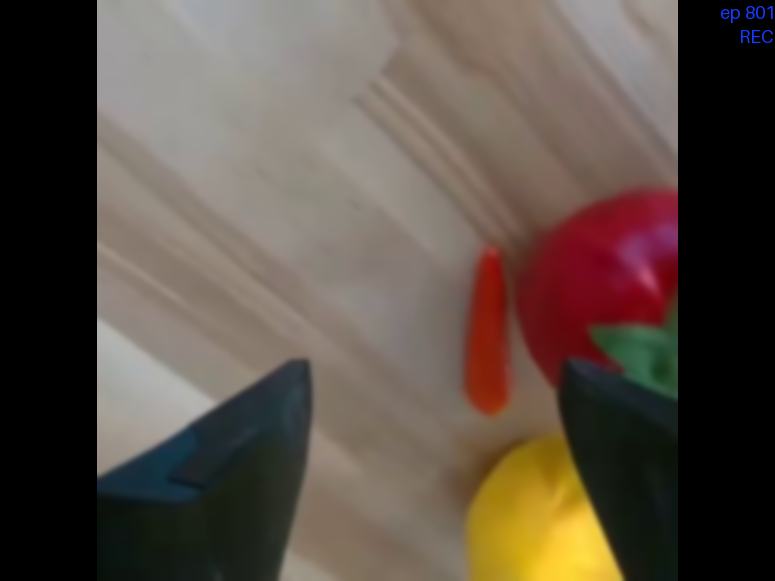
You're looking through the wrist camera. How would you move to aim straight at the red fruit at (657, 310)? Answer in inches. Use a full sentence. The horizontal and vertical correction to target the red fruit at (657, 310) is 1.9 inches right and 0.4 inches up.
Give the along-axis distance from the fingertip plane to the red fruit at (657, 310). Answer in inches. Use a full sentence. Along the tool axis, the red fruit at (657, 310) sits beyond the tool tip by 0.5 inches.
